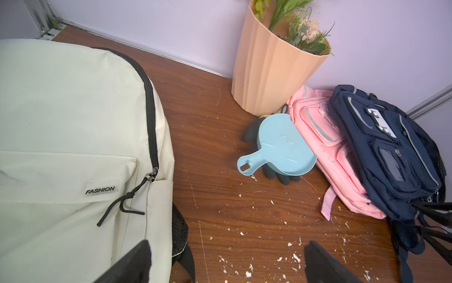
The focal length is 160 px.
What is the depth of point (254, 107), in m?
0.414
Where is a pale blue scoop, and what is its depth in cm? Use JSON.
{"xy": [284, 150], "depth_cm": 36.9}
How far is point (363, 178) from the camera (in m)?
0.347
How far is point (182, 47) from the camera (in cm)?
46.4
